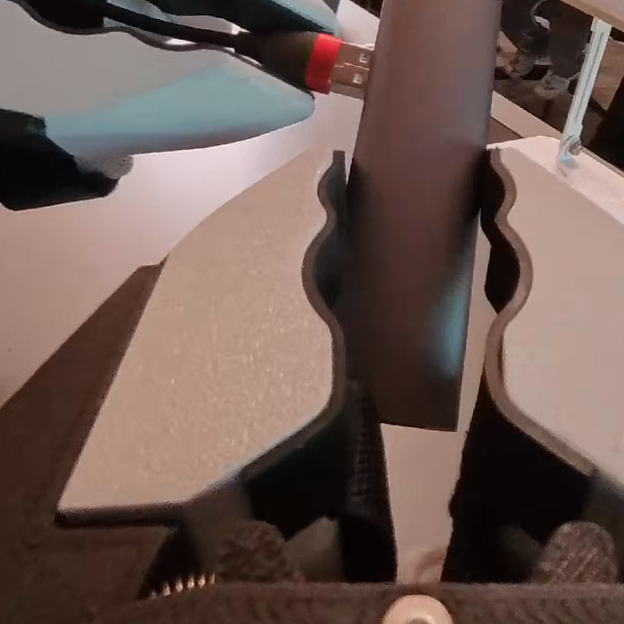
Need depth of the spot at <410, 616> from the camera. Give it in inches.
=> 2.2 in.
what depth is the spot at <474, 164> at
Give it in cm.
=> 12.9 cm.
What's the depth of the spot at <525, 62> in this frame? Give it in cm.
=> 256.9 cm.
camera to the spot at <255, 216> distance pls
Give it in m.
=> 0.106 m.
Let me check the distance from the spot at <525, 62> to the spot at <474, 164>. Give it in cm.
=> 283.4 cm.
